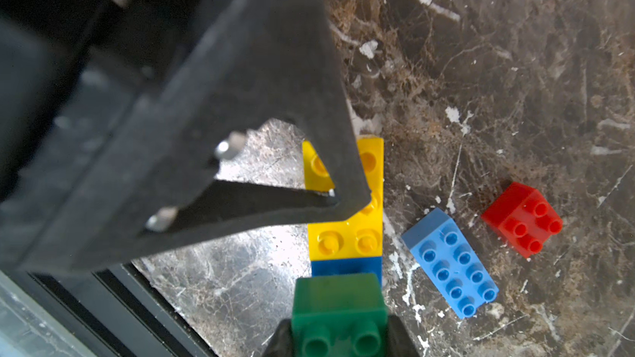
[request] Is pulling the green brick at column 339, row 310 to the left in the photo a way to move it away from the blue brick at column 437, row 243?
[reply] yes
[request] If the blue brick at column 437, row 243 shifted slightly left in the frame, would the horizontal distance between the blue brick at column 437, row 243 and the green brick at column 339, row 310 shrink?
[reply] yes
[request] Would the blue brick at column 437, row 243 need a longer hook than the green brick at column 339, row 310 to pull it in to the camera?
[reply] yes
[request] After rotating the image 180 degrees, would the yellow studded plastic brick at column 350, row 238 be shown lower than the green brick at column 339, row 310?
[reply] yes
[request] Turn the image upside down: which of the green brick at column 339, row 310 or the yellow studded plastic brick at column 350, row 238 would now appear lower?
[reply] the yellow studded plastic brick
